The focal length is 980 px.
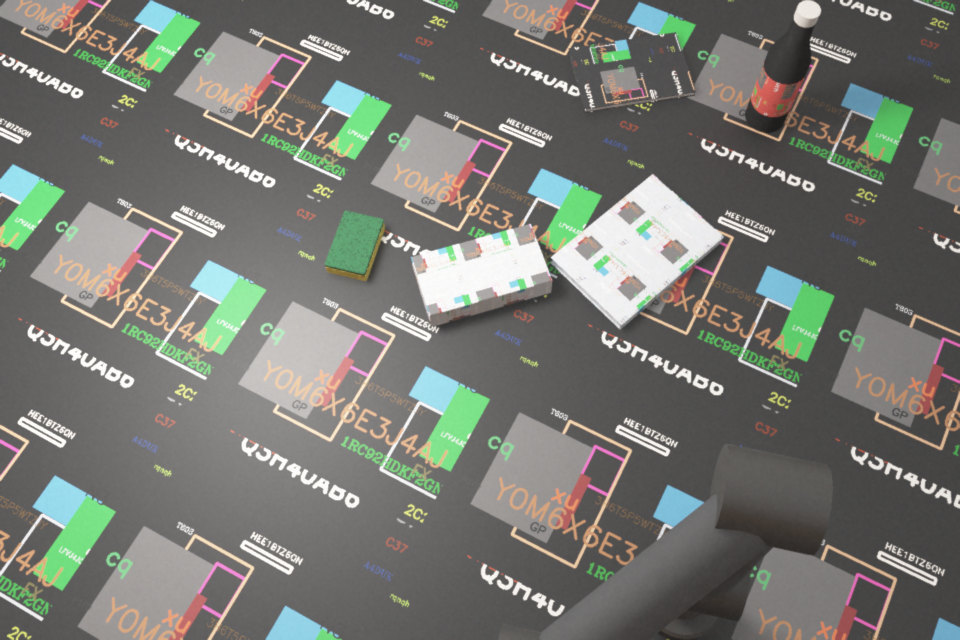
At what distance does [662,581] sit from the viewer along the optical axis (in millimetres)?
804

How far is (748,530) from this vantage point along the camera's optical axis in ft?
2.59

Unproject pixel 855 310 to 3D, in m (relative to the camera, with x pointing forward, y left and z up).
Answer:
(1.350, -0.515, 0.013)

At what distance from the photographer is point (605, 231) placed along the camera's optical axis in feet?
4.56

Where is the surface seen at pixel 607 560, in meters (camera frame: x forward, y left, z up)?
(1.217, -0.158, -0.297)

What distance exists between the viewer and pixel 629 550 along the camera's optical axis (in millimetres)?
1222

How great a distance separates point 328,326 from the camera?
4.443 feet

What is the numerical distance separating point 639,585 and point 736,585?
0.25m

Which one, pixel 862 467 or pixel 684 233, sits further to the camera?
pixel 684 233

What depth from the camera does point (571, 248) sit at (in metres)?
1.38

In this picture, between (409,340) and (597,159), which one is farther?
(597,159)

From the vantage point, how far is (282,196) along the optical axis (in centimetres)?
144.1

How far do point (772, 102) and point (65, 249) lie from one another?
3.391ft

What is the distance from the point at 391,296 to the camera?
1.37 meters

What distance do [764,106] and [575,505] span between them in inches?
25.21

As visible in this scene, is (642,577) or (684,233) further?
(684,233)

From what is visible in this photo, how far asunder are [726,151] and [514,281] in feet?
1.30

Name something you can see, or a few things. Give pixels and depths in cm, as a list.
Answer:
- book [636, 251]: 137.5 cm
- sponge [355, 245]: 137.8 cm
